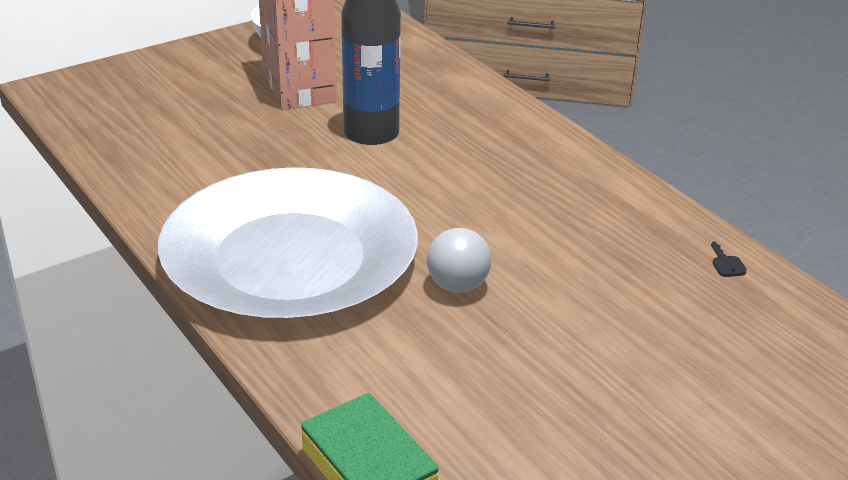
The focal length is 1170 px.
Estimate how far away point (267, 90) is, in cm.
132.8
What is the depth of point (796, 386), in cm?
94.4
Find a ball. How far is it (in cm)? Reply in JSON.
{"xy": [459, 260], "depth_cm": 99.6}
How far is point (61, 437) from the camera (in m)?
1.760
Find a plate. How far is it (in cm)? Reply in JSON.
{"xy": [287, 242], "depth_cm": 108.2}
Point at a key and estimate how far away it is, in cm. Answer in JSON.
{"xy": [727, 263], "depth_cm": 107.3}
